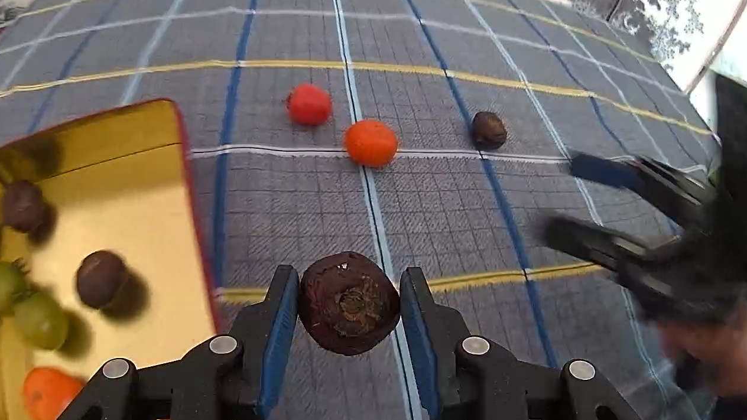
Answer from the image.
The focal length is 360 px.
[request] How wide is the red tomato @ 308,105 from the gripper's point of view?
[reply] approx. 3.5 cm
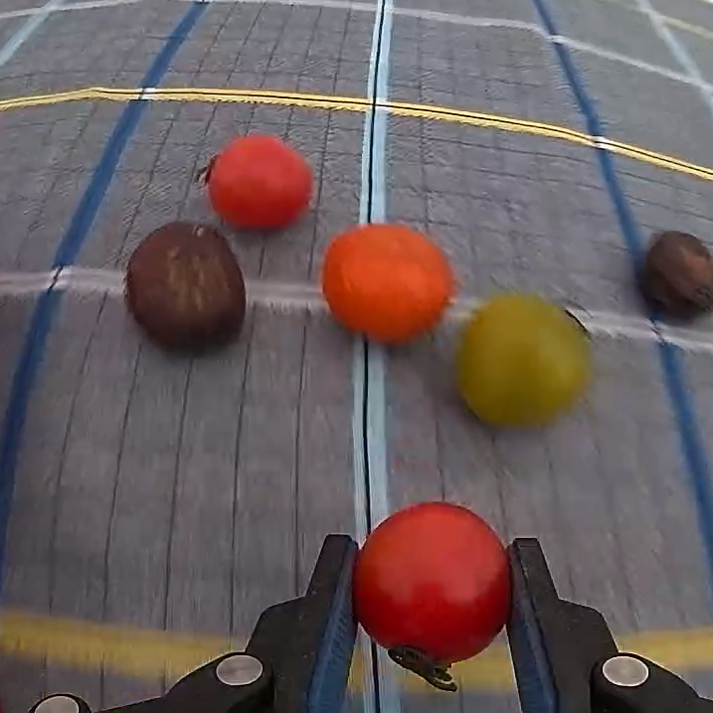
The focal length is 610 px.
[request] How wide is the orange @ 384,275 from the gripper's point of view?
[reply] approx. 3.6 cm
